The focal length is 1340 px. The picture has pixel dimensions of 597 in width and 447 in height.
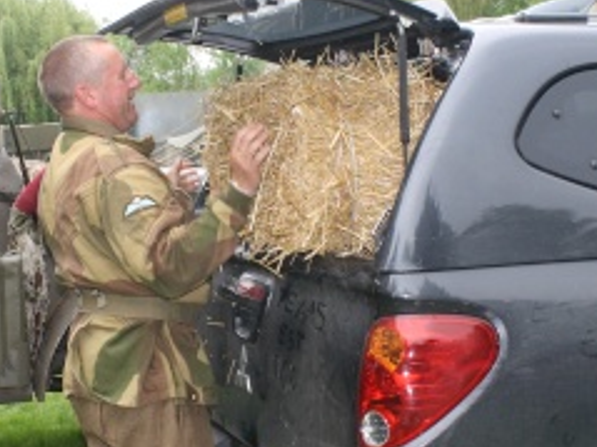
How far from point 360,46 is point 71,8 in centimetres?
4140

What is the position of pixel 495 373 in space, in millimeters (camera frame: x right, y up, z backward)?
(460, -350, -3160)

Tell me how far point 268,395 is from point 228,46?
4.83 ft

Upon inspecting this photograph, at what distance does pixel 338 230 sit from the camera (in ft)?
11.3

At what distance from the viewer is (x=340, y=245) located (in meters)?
3.43

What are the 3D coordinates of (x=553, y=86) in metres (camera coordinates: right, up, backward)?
(0.64, 0.35, -3.41)

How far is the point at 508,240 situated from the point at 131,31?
156 cm

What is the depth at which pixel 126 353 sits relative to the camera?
3810mm

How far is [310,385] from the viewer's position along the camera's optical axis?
3.56m

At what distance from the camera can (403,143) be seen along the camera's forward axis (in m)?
3.37

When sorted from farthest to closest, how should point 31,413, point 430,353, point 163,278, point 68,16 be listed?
point 68,16 → point 31,413 → point 163,278 → point 430,353

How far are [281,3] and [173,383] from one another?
114 centimetres

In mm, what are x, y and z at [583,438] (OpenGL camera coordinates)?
(677, -512, -3233)

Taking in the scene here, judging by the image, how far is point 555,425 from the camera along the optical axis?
321cm

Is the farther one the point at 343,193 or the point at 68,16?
the point at 68,16

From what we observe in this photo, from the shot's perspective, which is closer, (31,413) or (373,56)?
(373,56)

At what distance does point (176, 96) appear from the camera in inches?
364

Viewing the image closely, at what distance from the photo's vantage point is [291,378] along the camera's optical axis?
145 inches

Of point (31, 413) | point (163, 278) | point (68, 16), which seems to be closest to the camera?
point (163, 278)

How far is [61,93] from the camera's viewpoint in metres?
3.98

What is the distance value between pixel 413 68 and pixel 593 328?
2.89 ft

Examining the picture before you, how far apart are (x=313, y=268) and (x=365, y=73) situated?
22.7 inches

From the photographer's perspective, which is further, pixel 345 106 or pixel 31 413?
pixel 31 413
